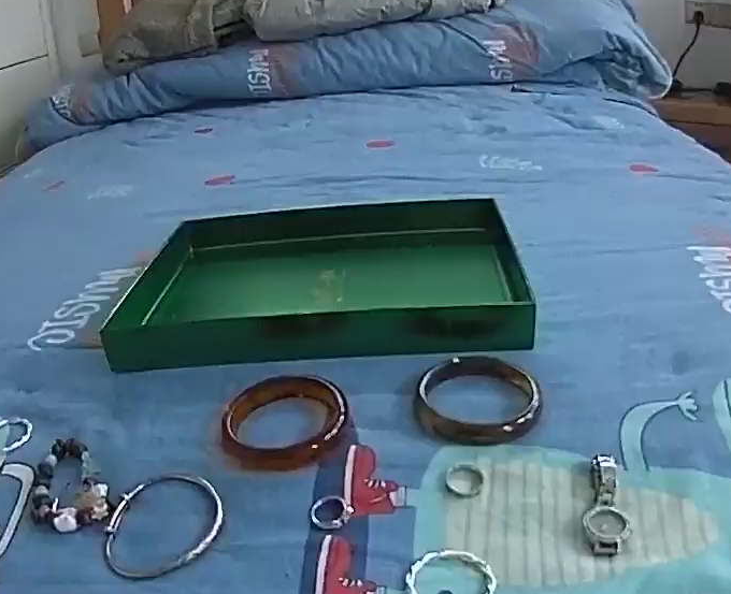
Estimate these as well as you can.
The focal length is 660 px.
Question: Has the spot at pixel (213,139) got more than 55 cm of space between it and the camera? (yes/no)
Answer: Yes.

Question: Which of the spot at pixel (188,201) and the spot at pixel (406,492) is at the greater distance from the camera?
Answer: It's the spot at pixel (188,201).

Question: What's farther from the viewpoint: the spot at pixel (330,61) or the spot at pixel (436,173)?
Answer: The spot at pixel (330,61) is further.

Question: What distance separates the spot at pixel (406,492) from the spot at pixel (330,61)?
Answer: Close to 130.5 cm.

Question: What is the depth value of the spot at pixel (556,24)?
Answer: Looks like 141.6 cm.

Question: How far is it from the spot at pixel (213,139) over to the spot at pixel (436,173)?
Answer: Roughly 52.2 cm in a straight line.

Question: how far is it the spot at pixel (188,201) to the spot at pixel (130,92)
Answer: Best guess: 86.8 cm.

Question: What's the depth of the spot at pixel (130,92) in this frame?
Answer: Close to 150.7 cm.

